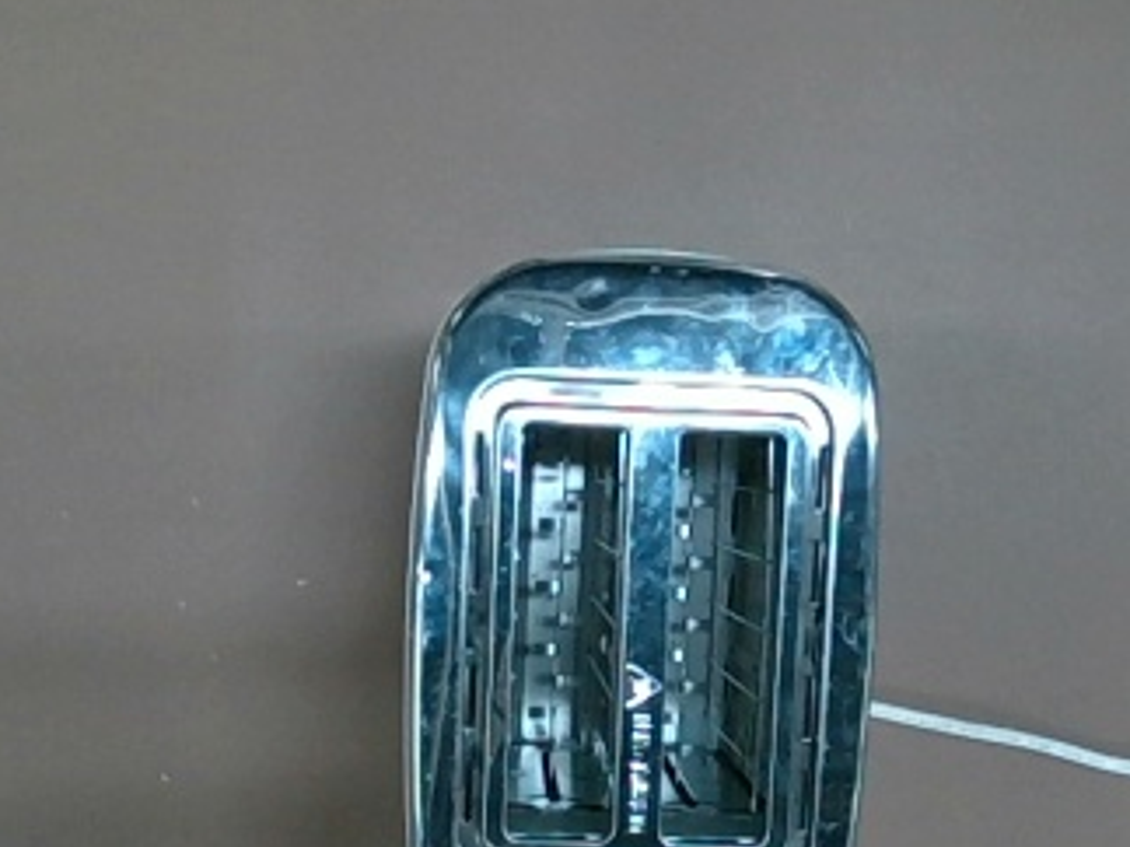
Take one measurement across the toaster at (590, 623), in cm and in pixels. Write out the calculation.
Real size ≈ 15.5 cm
Opposite edges: (409, 617), (871, 634)
Size in the image = √((871 - 409)² + (634 - 617)²) = 462 px
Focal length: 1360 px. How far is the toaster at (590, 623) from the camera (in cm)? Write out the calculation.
Depth = focal length × real size / size in the image = 1360 × 15.5 / 462 = 45.6 cm
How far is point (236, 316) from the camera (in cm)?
61.4
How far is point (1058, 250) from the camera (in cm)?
62.7
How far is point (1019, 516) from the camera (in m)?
0.63
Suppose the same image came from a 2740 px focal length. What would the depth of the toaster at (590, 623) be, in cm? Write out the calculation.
Depth = focal length × real size / size in the image = 2740 × 15.5 / 462 = 91.9 cm
